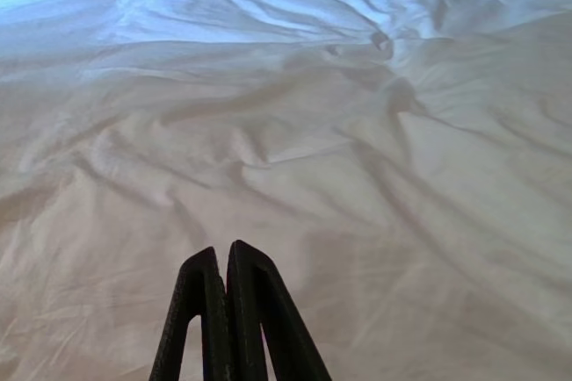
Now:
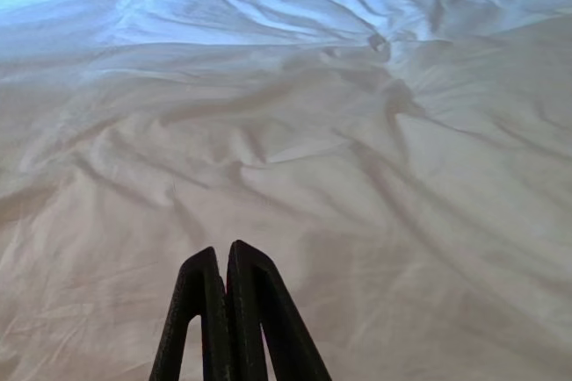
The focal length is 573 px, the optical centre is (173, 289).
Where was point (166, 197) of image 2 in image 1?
[166, 197]
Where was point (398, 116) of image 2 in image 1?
[400, 114]
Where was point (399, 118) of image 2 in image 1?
[401, 116]
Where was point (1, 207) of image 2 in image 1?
[0, 208]
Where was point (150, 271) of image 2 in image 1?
[150, 272]
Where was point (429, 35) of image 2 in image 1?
[432, 32]
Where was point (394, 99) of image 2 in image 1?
[397, 97]
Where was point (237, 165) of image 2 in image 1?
[238, 165]
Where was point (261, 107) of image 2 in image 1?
[262, 106]
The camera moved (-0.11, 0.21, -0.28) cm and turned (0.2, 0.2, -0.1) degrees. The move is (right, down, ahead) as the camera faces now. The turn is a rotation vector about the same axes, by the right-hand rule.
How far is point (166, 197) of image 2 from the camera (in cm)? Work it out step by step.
In image 1: (166, 197)
Lens distortion: small
Without the rotation = (166, 197) rotated by (-0.2, -0.2, 0.1) degrees = (164, 199)
Parallax in x = 164 - 166 = -2 px, too small to triangulate
Estimated depth ~ 36.9 cm
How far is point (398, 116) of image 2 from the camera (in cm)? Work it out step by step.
In image 1: (400, 114)
Lens distortion: small
Without the rotation = (400, 114) rotated by (-0.2, -0.2, 0.1) degrees = (398, 117)
Parallax in y = 117 - 116 = 1 px, too small to triangulate
Estimated depth ~ 43.5 cm
